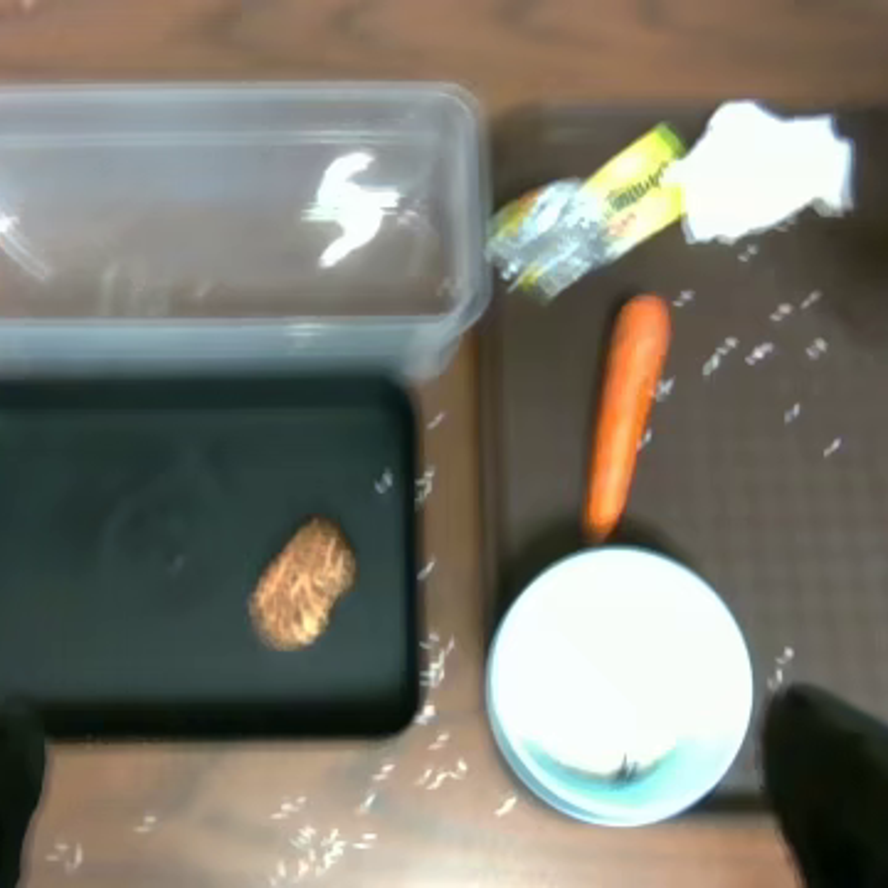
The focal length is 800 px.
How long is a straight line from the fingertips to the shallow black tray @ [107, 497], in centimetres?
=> Approx. 38.4 cm.
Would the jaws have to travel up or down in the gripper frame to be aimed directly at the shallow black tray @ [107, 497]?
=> Down.
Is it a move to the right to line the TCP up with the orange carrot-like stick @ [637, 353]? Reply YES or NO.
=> YES.
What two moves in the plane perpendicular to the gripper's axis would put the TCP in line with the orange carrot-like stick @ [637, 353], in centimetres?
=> 12.5 cm to the right / 7.4 cm down.
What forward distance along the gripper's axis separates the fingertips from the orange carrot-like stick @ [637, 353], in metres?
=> Approx. 0.341 m.
